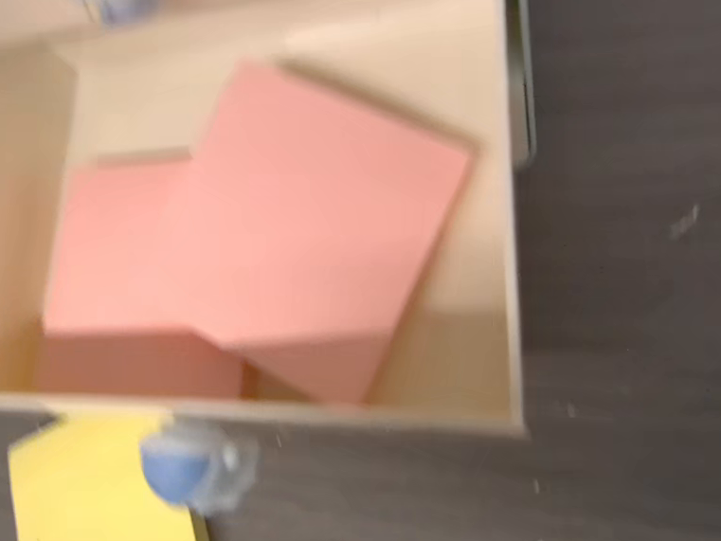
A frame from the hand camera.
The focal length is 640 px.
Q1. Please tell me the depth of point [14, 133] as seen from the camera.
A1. 19.6 cm.

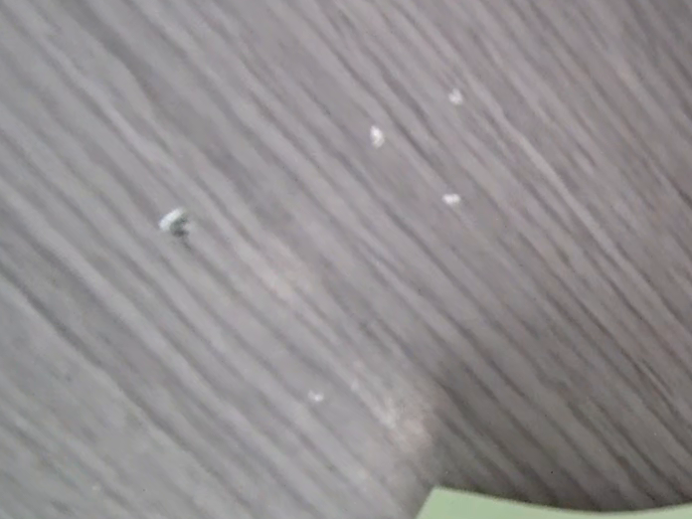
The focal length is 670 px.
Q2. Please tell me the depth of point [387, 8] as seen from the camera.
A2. 7.8 cm.

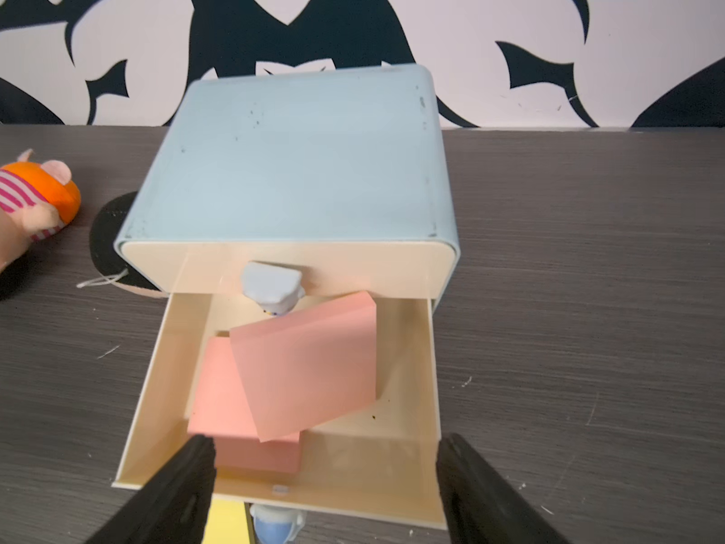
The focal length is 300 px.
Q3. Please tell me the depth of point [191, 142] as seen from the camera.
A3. 17.7 cm.

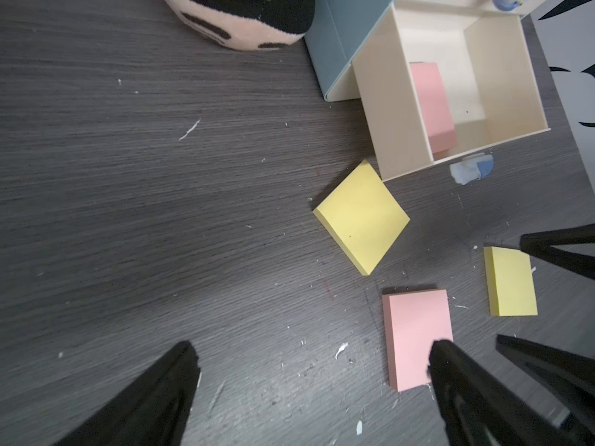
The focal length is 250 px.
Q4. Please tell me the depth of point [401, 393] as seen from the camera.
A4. 23.2 cm.

